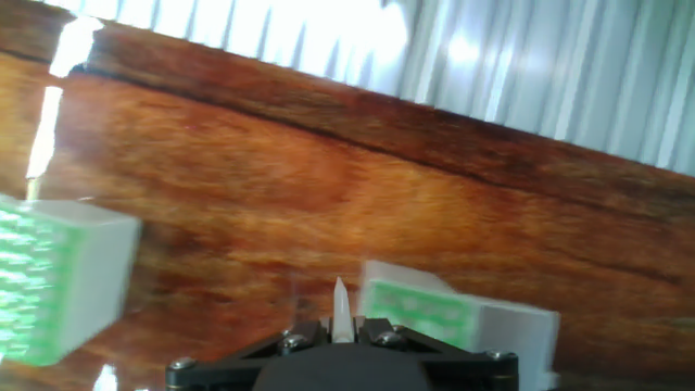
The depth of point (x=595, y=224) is 22 inches.
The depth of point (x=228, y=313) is 22 inches.
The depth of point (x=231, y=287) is 22 inches.
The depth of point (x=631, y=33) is 22 inches.
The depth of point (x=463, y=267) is 22 inches.
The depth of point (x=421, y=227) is 22 inches.
